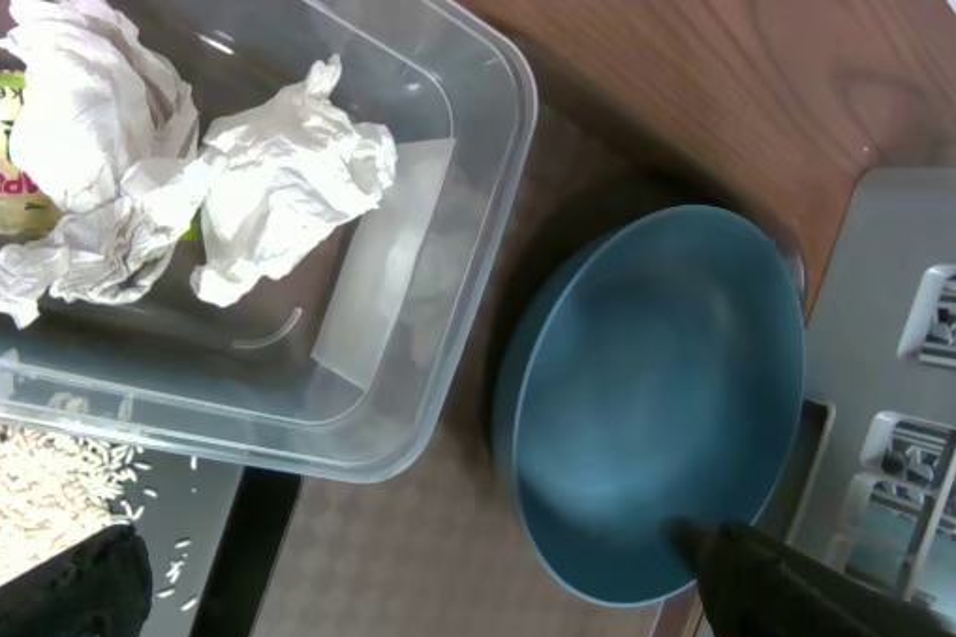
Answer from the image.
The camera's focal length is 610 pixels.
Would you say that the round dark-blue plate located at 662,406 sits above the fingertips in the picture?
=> yep
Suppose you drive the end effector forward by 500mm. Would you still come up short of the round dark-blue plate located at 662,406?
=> nope
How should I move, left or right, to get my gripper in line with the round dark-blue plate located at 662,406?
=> right
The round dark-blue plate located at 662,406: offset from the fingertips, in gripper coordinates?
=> right: 144mm, down: 122mm and forward: 236mm
